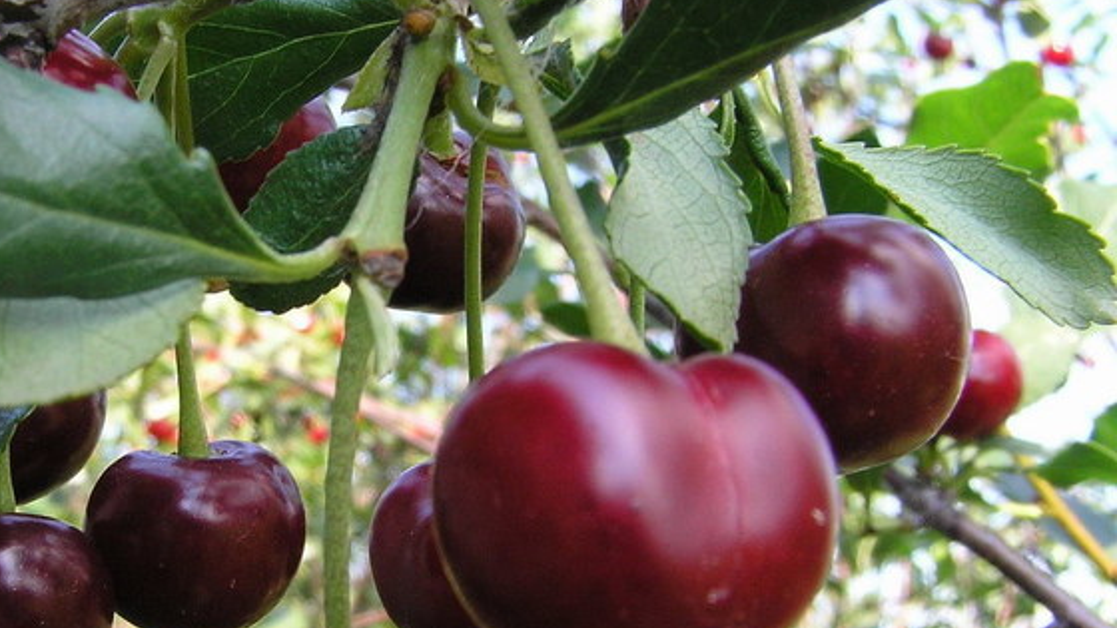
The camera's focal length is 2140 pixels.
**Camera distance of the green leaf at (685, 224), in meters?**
0.154

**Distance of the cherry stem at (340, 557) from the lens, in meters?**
0.144

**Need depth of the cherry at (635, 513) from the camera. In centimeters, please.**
12.5

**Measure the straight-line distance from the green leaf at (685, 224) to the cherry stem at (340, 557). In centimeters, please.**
3.6

